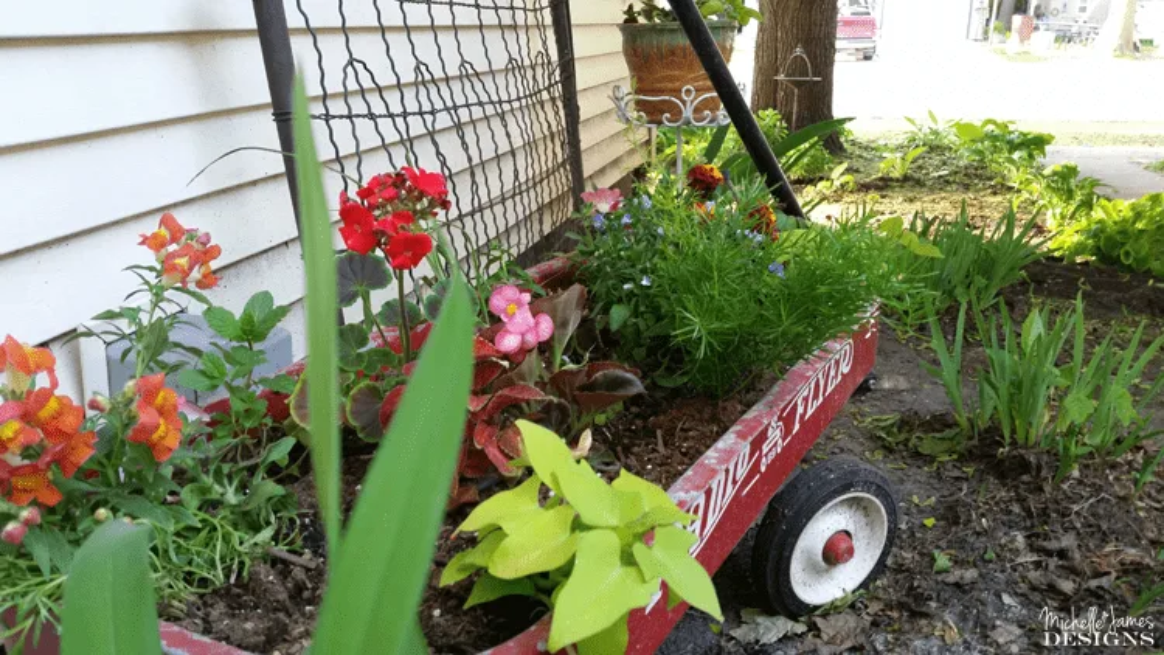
Q: Width of the wagon wheel seen at x=824, y=536 please. In centimetres, please. No need to be exact. Spell it out.
A: Twenty-one centimetres.
Q: Determine the distance from the metal scroll ornament seen at x=671, y=118 to the wagon wheel seen at x=824, y=536. In centimetres, please. No need to be exact. Spell it out.
A: One hundred twenty-nine centimetres.
Q: Let me check the distance from the chartreuse sweet potato vine seen at x=581, y=548 to the green foliage seen at x=725, y=284. In centimetres, please. No need to be exact. Spell it out.
A: Fifty-three centimetres.
Q: Looking at the terracotta pot seen at x=671, y=67, how wide is it (centimetres)? No need to be exact. Spell it out.
A: Twenty-three centimetres.
Q: Of the terracotta pot seen at x=671, y=67 and the wagon wheel seen at x=824, y=536, which sits deeper in the scene?
A: The terracotta pot.
